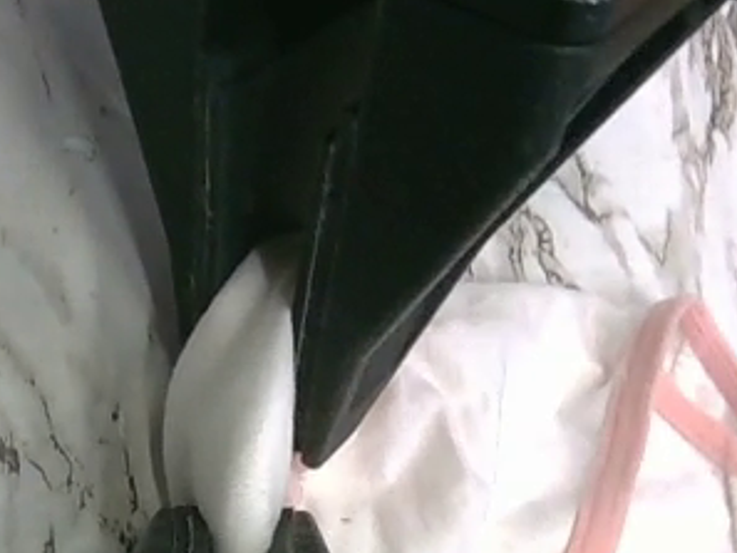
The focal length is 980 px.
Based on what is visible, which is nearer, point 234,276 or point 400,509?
point 234,276

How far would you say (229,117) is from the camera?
0.126 metres

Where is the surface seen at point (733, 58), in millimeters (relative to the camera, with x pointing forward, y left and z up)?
(323, -112, 66)

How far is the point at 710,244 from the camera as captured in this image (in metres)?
0.284

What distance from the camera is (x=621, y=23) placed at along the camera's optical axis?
3.80 inches

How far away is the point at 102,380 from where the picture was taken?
5.89 inches

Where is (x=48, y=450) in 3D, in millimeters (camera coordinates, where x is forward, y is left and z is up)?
(140, 48, -26)

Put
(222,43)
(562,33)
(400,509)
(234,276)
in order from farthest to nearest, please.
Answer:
1. (400,509)
2. (234,276)
3. (222,43)
4. (562,33)

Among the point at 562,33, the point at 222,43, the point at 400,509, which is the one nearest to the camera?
the point at 562,33

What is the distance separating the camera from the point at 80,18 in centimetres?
16.6

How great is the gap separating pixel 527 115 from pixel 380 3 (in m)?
0.019

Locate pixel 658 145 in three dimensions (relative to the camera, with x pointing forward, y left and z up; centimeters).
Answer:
(27.9, -7.9, 3.5)

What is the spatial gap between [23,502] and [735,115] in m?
0.254

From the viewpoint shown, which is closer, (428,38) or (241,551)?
(428,38)

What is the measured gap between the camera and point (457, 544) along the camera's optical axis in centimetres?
17.2

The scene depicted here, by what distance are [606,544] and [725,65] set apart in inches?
7.04

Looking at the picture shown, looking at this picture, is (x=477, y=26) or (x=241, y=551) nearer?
(x=477, y=26)

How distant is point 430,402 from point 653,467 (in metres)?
0.067

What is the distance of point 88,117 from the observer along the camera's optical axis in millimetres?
162

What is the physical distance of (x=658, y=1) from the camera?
0.103 metres

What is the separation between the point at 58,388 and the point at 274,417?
36 millimetres

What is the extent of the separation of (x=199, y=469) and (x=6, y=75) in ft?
0.233

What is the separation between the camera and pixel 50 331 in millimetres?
146
